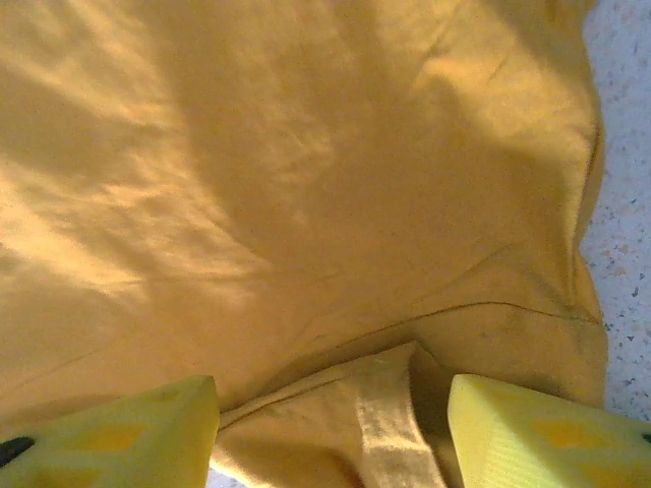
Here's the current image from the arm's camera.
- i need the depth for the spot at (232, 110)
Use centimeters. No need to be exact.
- 18 centimeters.
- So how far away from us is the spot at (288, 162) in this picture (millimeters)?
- 175 millimeters.
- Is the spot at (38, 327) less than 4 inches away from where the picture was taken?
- Nope.
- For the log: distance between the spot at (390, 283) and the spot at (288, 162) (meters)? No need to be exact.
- 0.07 meters.
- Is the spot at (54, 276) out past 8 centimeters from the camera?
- Yep.
